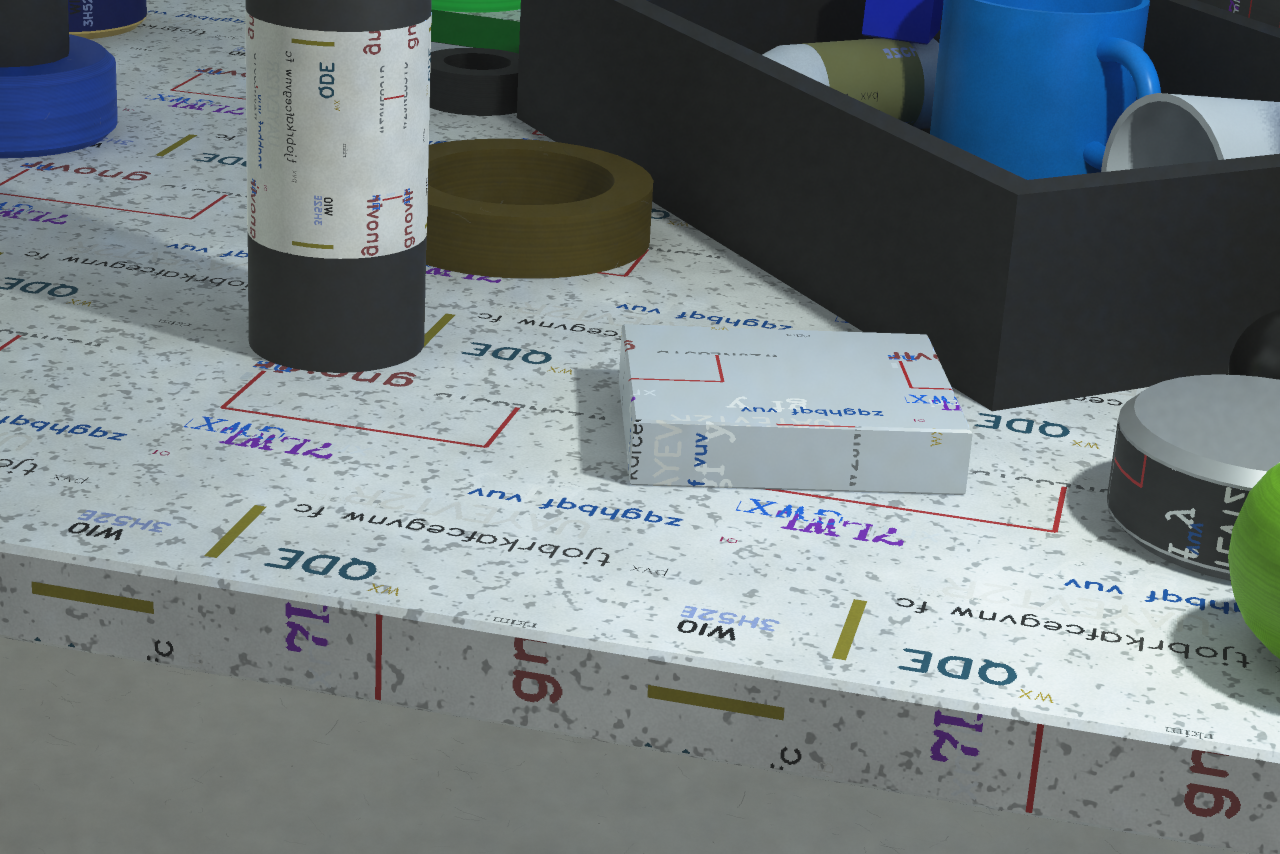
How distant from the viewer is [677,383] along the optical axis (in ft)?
2.43

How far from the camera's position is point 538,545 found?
2.218 feet

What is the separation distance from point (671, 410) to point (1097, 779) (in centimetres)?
18.4

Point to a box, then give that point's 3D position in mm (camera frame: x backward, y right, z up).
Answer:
(790, 411), at (-723, 46, 5)

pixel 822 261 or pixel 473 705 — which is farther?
pixel 822 261

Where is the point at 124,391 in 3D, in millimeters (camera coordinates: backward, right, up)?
(-766, -166, 11)

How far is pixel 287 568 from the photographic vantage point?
2.145 feet

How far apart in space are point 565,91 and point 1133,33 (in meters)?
0.25

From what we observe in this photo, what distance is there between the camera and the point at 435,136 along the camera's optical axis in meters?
1.06

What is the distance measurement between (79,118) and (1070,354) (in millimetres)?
446

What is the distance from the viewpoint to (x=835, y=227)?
863mm

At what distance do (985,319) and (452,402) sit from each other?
0.18 meters

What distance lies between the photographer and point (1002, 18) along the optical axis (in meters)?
0.99

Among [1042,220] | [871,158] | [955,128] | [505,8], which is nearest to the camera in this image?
[1042,220]

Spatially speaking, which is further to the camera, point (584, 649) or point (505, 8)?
point (505, 8)

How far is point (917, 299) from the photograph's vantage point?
82.2 cm

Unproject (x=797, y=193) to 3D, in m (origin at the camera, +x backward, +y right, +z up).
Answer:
(-0.884, 0.059, 0.087)

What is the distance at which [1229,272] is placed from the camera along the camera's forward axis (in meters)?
0.82
